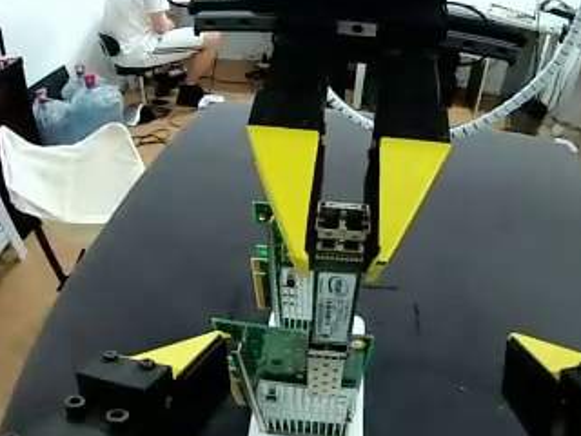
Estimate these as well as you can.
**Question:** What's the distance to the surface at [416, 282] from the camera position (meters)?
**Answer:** About 0.351 meters

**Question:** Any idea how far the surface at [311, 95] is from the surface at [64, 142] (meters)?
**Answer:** About 1.940 meters

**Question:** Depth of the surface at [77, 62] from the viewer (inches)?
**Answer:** About 83.5 inches

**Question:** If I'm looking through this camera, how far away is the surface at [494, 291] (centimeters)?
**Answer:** About 33.6 centimeters

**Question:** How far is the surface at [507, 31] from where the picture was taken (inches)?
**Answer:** About 4.8 inches

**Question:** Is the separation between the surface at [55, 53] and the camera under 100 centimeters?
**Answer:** No

